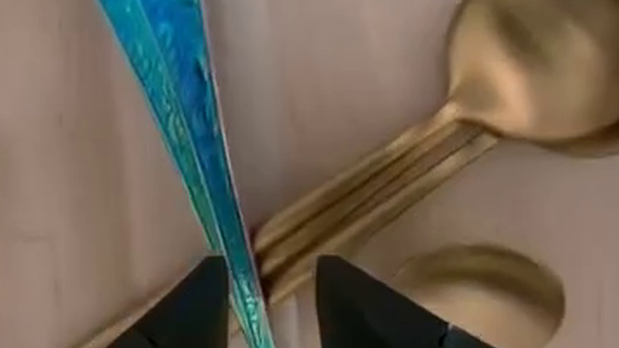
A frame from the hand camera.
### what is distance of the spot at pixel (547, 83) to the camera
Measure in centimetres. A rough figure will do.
Maybe 12 centimetres.

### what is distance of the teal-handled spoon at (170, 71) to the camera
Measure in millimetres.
It's about 118 millimetres away.

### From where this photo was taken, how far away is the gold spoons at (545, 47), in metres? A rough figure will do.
0.12 metres or so.

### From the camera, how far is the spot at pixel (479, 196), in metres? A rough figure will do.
Roughly 0.14 metres.

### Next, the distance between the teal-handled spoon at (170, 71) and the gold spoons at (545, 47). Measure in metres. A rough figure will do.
Around 0.08 metres, point to point.

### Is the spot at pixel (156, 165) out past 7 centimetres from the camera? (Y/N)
Y

